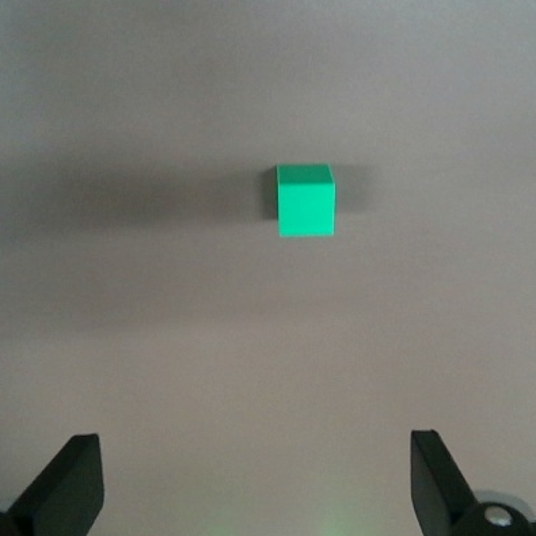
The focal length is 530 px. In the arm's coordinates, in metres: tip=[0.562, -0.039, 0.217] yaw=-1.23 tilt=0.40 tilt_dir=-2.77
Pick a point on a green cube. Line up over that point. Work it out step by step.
Green cube: at (305, 185)
Going straight down, the gripper lands at: (267, 179)
Offset right in the image ≈ 0.024 m
Offset up in the image ≈ 0.010 m
Image right, in the arm's axes = (cos(yaw), sin(yaw)) = (cos(-1.23), sin(-1.23)) = (0.334, -0.942)
Image up, in the arm's axes = (-sin(yaw), cos(yaw)) = (0.942, 0.334)
Move = offset right · image right + offset up · image up = 0.024 · (0.334, -0.942) + 0.010 · (0.942, 0.334) = (0.017, -0.019) m
Goal = tip + move = (0.562, -0.039) + (0.017, -0.019) = (0.579, -0.058) m
Distance to move = √(0.017² + (-0.019)²) = 0.025 m
Lined up before moving (within 0.02 m)? 0.025 ≥ 0.02, so no
